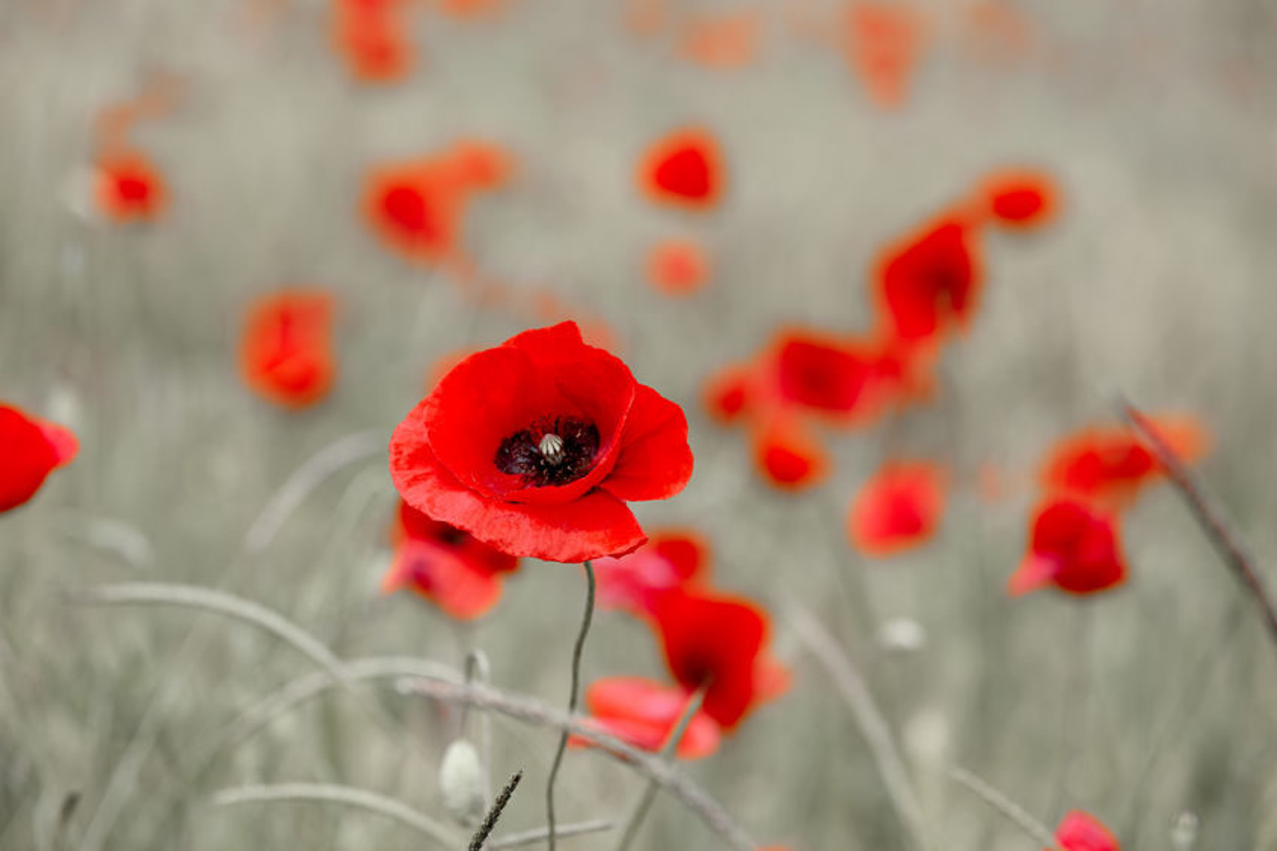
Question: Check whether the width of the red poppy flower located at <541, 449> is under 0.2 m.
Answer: yes

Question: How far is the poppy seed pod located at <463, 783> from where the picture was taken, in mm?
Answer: Roughly 403 mm.

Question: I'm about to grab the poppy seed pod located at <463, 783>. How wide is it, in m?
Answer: Close to 0.010 m.

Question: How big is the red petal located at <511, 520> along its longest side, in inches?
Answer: 2.2 in end to end.

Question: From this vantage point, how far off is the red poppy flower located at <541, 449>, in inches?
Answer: The depth is 16.4 in.

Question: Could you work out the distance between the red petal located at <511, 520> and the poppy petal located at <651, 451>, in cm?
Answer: Best guess: 4.0 cm.

